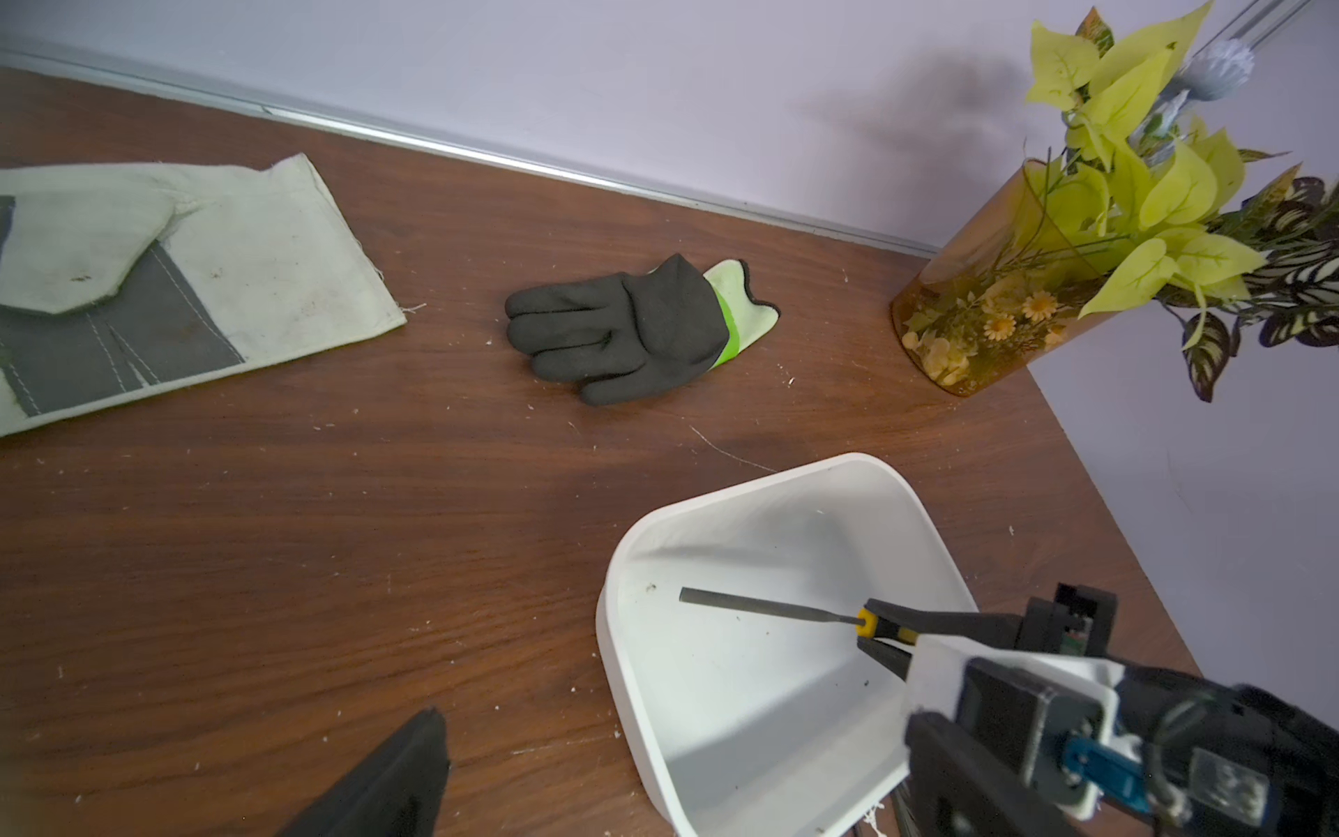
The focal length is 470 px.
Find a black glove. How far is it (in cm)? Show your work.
Pixel: (621, 333)
Edge pixels: (630, 275), (658, 393)
Apparent span = √((658 - 630)² + (393 - 275)²) = 121 px
True span ≈ 9.8 cm
Distance from the camera = focal length · true span / apparent span = 470 · 9.8 / 121 = 38.1 cm
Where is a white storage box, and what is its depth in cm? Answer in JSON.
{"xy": [760, 713], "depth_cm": 28.9}
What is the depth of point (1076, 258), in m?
0.390
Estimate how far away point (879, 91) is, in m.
0.459
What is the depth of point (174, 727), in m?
0.191
